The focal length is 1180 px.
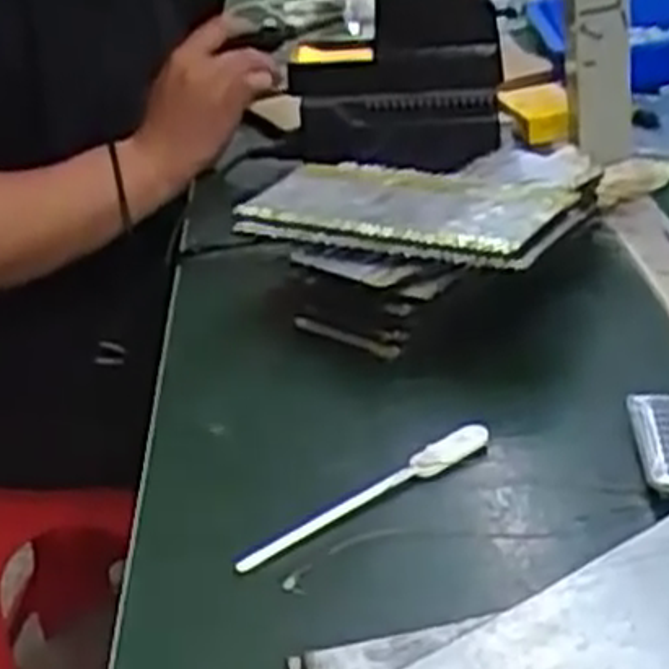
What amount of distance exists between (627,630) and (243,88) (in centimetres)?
63.5

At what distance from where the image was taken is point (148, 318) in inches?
40.15

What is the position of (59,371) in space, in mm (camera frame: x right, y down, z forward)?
(-250, 34, 1085)

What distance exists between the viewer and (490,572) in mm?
484

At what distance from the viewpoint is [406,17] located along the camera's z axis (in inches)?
30.73

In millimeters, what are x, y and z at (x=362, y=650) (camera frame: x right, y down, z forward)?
(10, 120, 444)

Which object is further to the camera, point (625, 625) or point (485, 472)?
point (485, 472)

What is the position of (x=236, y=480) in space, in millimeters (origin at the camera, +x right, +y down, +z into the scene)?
(-48, 72, 578)

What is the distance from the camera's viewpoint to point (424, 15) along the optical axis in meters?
0.778

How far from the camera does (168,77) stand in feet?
3.199

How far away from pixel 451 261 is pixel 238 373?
0.469 feet

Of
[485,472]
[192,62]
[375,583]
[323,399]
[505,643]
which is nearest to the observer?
[505,643]

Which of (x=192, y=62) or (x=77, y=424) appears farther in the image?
(x=77, y=424)

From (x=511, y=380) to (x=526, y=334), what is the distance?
0.046 meters

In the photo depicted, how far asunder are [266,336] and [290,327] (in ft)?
0.053

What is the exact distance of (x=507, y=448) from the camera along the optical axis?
0.578 m

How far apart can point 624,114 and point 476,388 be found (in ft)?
1.190

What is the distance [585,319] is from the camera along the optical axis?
698 mm

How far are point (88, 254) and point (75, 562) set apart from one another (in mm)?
674

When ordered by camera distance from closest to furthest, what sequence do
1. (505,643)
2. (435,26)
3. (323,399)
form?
(505,643) → (323,399) → (435,26)

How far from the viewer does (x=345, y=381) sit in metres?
0.659

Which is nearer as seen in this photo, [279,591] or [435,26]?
[279,591]

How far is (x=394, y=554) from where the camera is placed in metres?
0.510
